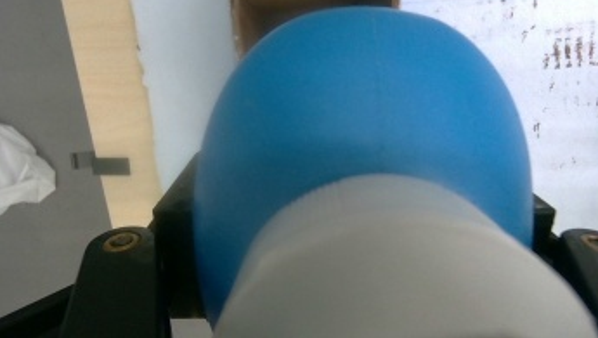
Q: Please compare point x=539, y=153 and point x=103, y=278 and say which is nearer to the camera.
A: point x=103, y=278
Q: Is point x=311, y=162 less than 4cm out from the lens? Write 1 for yes and 0 for no.
A: 0
Q: Does the gap between the lens and the bottle at x=364, y=123 exceed 3.5cm? Write 1 for yes and 0 for no.
A: 1
